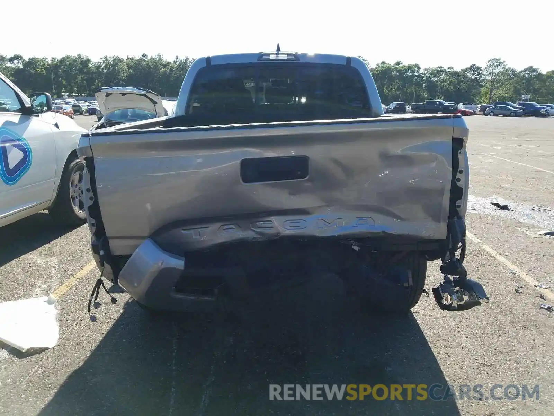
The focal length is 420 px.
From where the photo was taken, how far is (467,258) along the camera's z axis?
16.4ft

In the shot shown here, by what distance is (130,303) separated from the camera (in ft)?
12.8

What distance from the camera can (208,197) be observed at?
248 cm

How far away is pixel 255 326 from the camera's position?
349 cm

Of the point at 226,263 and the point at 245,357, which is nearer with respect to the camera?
the point at 226,263

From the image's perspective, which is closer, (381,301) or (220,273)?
(220,273)

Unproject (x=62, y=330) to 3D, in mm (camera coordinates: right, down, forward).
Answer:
(-1714, 978, 3391)

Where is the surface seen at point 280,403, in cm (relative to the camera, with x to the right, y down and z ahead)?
(2, 120, 260)

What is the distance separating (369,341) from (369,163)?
151 cm

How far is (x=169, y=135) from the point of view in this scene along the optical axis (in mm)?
2371

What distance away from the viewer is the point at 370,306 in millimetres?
3676

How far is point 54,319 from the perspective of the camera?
3.54 meters

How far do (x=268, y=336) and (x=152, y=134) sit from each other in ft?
5.99

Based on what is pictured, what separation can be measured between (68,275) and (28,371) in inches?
64.9

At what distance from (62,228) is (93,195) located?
397cm

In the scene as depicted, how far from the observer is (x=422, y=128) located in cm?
244

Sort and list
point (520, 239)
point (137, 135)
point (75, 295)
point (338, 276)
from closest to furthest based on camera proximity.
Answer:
point (137, 135), point (338, 276), point (75, 295), point (520, 239)

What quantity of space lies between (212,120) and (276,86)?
2.57 feet

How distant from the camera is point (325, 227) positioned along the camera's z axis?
2.54 metres

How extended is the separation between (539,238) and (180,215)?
5.26 metres

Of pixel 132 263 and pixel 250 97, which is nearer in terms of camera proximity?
pixel 132 263

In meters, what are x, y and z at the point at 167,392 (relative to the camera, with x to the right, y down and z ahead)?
(-0.69, 1.17, 2.68)

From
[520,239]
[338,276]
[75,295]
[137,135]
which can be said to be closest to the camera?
[137,135]
